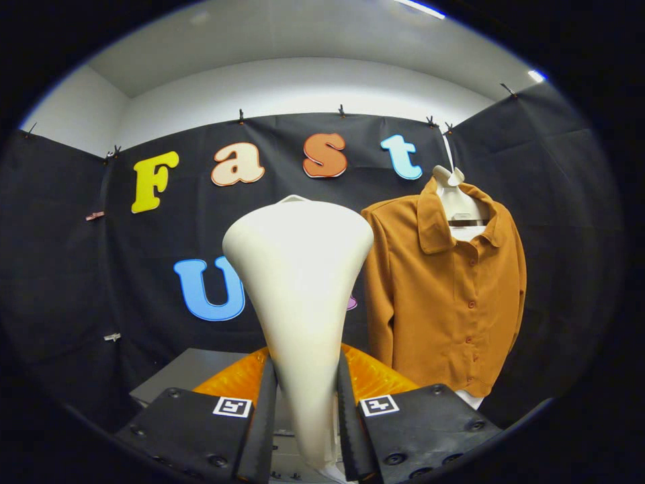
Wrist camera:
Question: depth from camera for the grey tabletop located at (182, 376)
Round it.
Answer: 34 cm

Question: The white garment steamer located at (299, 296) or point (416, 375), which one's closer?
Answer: the white garment steamer located at (299, 296)

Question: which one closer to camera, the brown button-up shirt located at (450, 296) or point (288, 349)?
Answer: point (288, 349)

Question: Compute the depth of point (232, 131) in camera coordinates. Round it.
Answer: 88 cm

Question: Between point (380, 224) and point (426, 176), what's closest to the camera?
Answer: point (380, 224)

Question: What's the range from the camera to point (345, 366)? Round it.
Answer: 10 cm

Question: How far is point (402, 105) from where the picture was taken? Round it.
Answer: 105 cm

